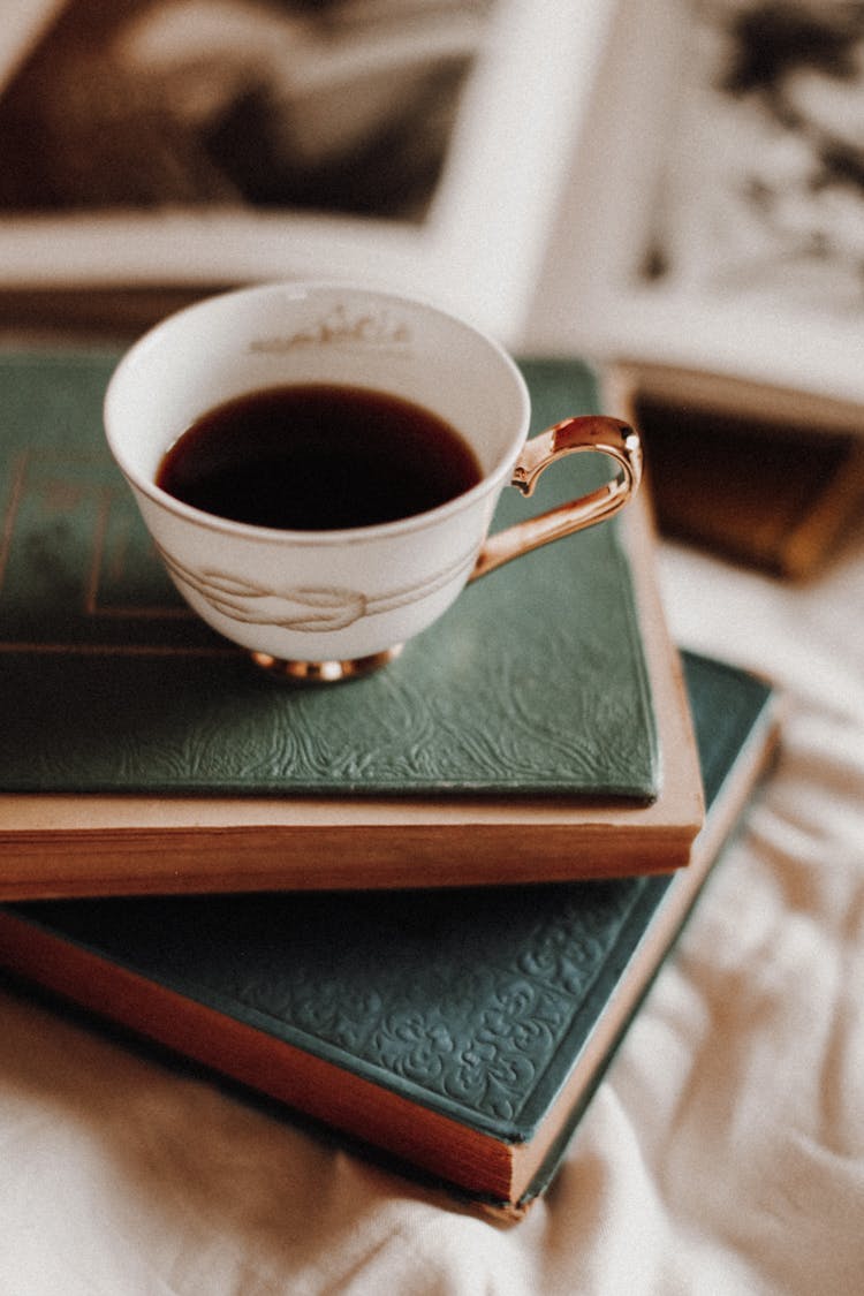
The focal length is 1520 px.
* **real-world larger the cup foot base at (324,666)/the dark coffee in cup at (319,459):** The dark coffee in cup.
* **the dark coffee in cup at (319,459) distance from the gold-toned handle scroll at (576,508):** 2 inches.
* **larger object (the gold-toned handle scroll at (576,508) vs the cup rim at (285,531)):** The cup rim.
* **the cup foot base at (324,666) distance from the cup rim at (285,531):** 2 inches.
